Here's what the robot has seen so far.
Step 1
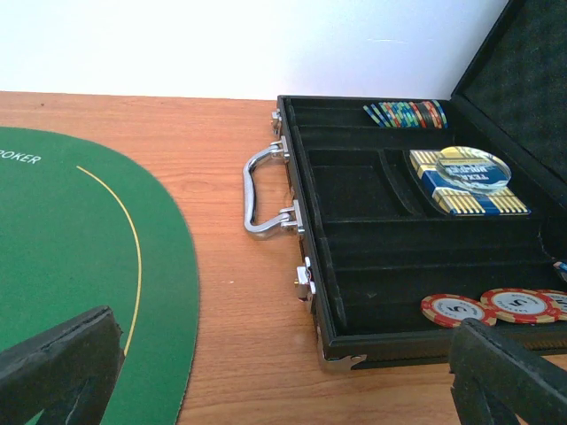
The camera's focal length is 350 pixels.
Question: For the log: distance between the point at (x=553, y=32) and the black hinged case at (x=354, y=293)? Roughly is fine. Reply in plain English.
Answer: Going straight from the point at (x=553, y=32) to the black hinged case at (x=354, y=293) covers 302 mm.

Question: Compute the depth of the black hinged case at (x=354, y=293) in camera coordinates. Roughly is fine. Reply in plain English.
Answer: The estimated depth of the black hinged case at (x=354, y=293) from the camera is 209 mm.

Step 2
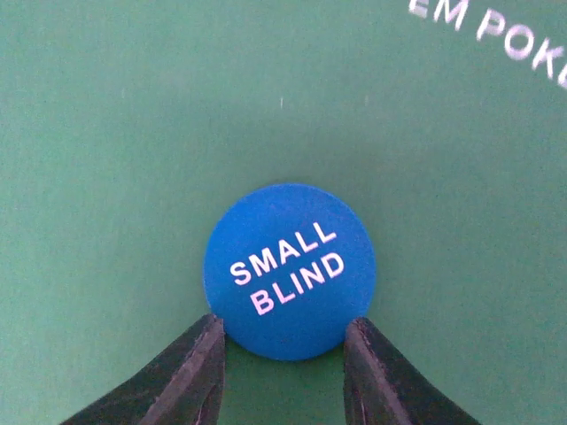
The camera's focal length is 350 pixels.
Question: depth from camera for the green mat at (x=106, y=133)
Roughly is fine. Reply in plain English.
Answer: The distance between the lens and the green mat at (x=106, y=133) is 102 mm.

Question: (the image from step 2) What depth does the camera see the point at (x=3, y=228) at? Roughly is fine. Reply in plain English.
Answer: Along the camera's viewing axis, the point at (x=3, y=228) is 98 mm out.

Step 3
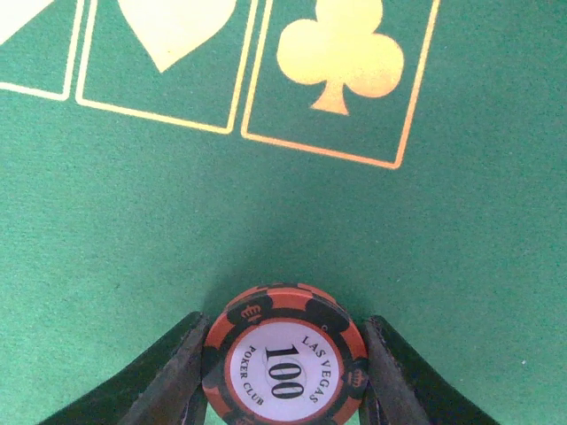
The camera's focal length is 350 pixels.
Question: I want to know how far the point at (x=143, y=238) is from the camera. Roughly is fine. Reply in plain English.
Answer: The range from the camera to the point at (x=143, y=238) is 95 mm.

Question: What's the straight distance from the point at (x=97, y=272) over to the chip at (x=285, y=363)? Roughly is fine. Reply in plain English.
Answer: The distance of the point at (x=97, y=272) from the chip at (x=285, y=363) is about 58 mm.

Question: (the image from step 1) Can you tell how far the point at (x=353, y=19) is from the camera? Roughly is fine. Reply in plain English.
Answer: The image puts the point at (x=353, y=19) at a depth of 391 mm.

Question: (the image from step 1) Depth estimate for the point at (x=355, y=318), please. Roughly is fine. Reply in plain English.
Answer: The camera is separated from the point at (x=355, y=318) by 196 mm.

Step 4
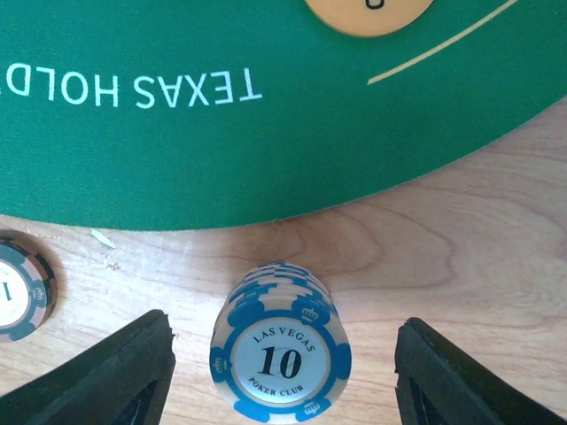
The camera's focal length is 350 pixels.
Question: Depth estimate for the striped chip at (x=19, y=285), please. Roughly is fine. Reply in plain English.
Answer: In camera coordinates, the striped chip at (x=19, y=285) has a depth of 125 mm.

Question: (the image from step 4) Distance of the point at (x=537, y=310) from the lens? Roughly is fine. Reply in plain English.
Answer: The point at (x=537, y=310) is at a depth of 132 mm.

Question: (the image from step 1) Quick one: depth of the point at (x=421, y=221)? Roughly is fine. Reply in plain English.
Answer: The point at (x=421, y=221) is at a depth of 249 mm.

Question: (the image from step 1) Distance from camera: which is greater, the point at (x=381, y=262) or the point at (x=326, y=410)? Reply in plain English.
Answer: From the camera's viewpoint, the farther of the point at (x=381, y=262) and the point at (x=326, y=410) is the point at (x=381, y=262).

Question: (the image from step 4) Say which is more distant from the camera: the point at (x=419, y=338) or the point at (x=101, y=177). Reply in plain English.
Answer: Comparing the point at (x=101, y=177) and the point at (x=419, y=338), the more distant object is the point at (x=101, y=177).

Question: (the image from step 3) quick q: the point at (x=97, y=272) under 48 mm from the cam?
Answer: no

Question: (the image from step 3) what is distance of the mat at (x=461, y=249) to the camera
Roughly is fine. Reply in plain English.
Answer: The estimated depth of the mat at (x=461, y=249) from the camera is 92 mm.

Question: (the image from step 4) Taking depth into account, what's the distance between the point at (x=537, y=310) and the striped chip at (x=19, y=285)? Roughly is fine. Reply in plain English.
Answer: In the real scene, the point at (x=537, y=310) and the striped chip at (x=19, y=285) are separated by 194 mm, point to point.

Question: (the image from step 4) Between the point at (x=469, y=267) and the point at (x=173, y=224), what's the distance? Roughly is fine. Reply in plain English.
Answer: The vector from the point at (x=469, y=267) to the point at (x=173, y=224) has a length of 111 mm.

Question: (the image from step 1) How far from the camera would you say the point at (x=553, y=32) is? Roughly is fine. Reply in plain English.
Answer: The range from the camera to the point at (x=553, y=32) is 305 mm.

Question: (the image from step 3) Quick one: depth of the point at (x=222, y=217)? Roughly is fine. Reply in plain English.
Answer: The image puts the point at (x=222, y=217) at a depth of 94 mm.

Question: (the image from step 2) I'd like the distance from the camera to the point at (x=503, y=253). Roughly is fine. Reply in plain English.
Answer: The depth of the point at (x=503, y=253) is 102 mm.

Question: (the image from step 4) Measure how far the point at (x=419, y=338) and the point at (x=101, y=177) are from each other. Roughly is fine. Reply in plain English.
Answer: The vector from the point at (x=419, y=338) to the point at (x=101, y=177) has a length of 113 mm.

